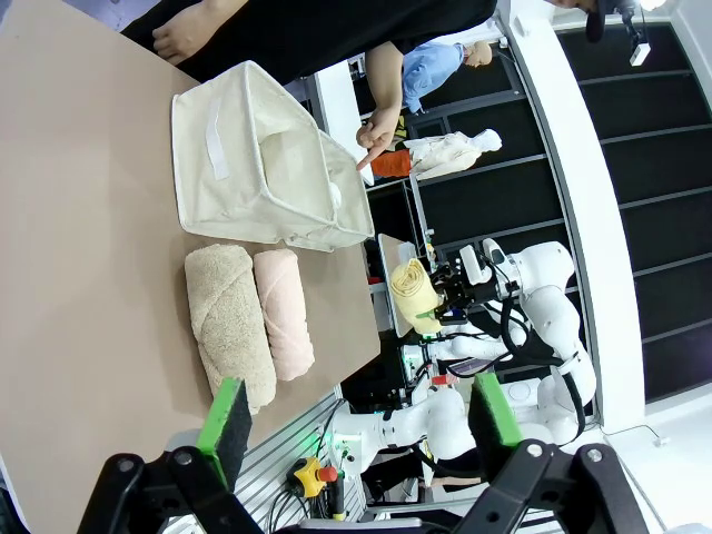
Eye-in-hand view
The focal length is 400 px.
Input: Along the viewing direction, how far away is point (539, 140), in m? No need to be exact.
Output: Approx. 3.87 m.
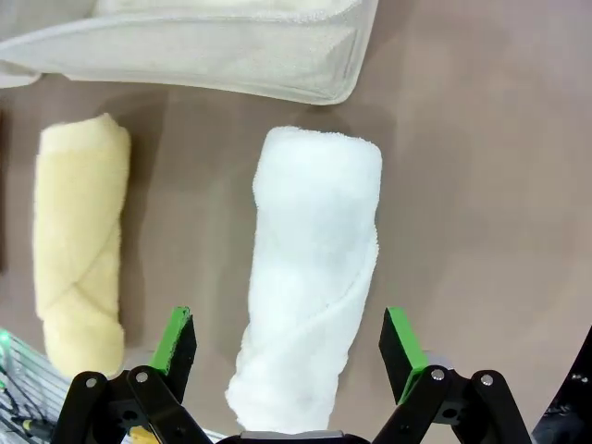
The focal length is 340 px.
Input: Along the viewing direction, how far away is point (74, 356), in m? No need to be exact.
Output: Approx. 0.22 m.
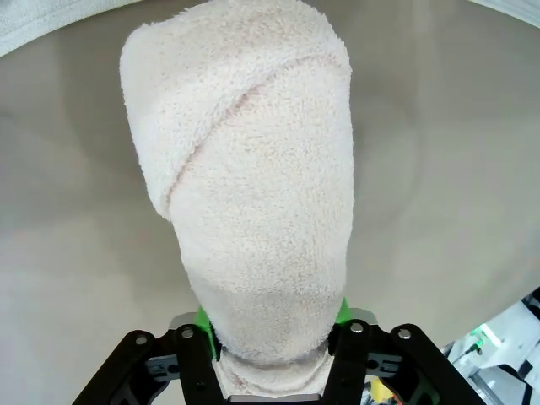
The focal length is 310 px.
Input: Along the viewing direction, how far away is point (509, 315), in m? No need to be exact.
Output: Approx. 0.46 m.
